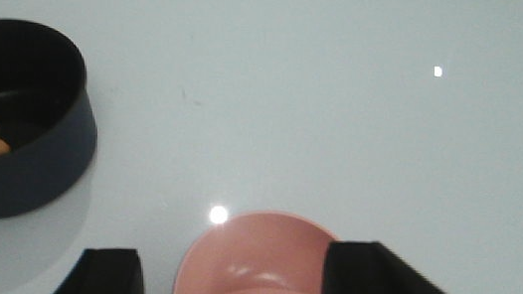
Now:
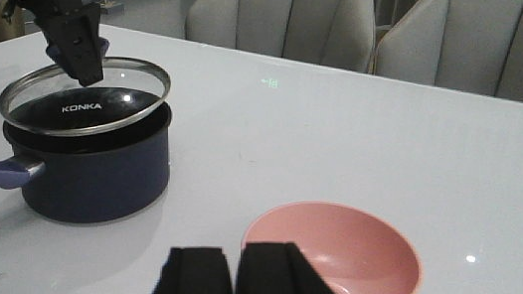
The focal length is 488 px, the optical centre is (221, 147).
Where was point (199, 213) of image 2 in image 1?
[133, 192]
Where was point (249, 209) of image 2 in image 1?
[191, 182]
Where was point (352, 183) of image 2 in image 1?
[310, 135]
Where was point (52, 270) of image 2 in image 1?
out of view
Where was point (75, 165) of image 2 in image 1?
out of view
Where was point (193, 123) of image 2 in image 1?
[127, 42]
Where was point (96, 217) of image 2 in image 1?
[9, 211]
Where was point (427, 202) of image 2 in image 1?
[391, 160]
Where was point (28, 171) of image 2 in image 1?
out of view
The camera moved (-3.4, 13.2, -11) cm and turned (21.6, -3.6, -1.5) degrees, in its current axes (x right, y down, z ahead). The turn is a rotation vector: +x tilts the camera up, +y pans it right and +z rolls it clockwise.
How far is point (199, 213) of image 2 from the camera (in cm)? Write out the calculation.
Same point in image 1: (133, 192)
Lens distortion: small
With the camera's turn undone = (133, 192) rotated by (-21.6, 3.6, 1.5) degrees = (153, 390)
Shift in y = 390 − 213 = 177 px
Pixels from centre = 390 − 147 = 243 px
Depth = (focal length × move down − pixels from centre × move ahead) / shift = (488 × 13.2 − 243 × (-11)) / 177 = (6441.6 − (-2673)) / 177 = 9114.6 / 177 = 51.5 cm
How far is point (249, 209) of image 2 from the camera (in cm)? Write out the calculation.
Same point in image 1: (191, 182)
Lens distortion: small
With the camera's turn undone = (191, 182) rotated by (-21.6, 3.6, 1.5) degrees = (217, 381)
Shift in y = 381 − 209 = 172 px
Pixels from centre = 381 − 147 = 234 px
Depth = (focal length × move down − pixels from centre × move ahead) / shift = (488 × 13.2 − 234 × (-11)) / 172 = (6441.6 − (-2574)) / 172 = 9015.6 / 172 = 52.4 cm
